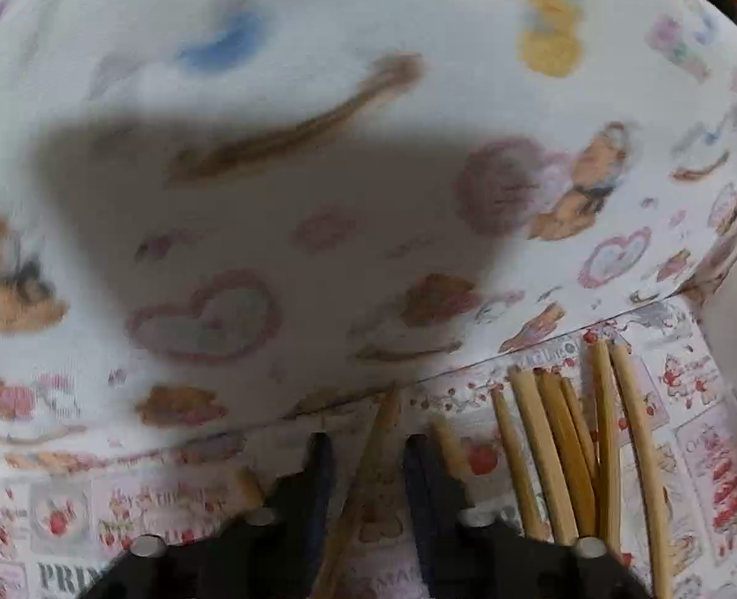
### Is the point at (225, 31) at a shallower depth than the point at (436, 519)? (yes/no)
Yes.

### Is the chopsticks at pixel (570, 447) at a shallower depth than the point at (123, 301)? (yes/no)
No.

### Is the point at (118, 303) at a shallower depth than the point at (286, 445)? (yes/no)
Yes.

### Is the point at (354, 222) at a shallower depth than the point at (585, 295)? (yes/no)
Yes.

